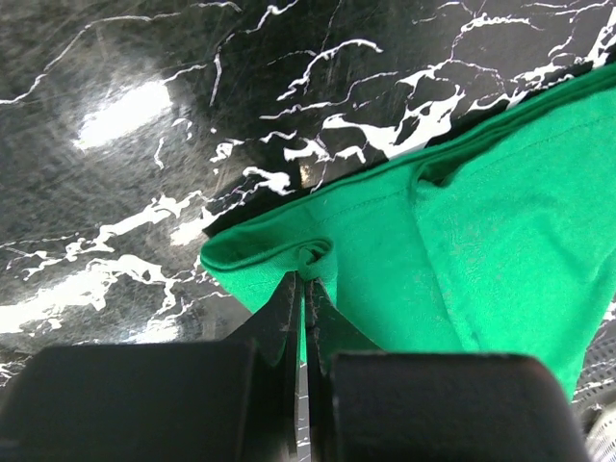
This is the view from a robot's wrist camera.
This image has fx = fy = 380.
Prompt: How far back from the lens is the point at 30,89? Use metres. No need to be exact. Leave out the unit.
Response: 0.12

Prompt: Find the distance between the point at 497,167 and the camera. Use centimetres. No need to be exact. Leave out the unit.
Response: 17

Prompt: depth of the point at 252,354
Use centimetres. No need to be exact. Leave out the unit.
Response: 4

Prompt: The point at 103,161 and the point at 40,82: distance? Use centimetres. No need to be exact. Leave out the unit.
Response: 3

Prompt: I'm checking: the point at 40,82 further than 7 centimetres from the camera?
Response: Yep

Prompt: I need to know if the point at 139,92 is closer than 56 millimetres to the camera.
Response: Nope

